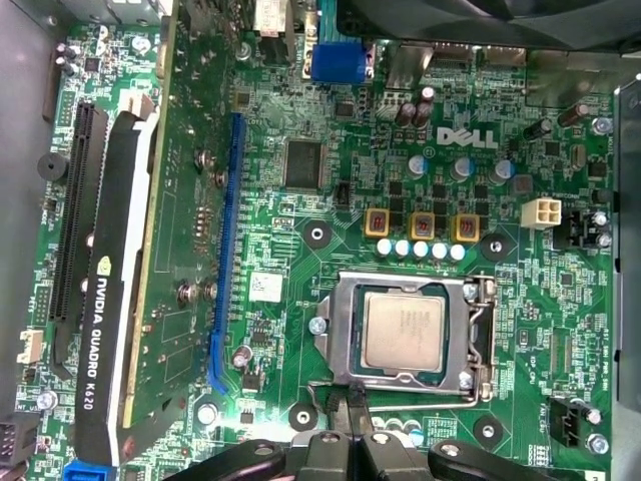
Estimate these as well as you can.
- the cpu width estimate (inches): 1.3
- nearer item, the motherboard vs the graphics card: graphics card
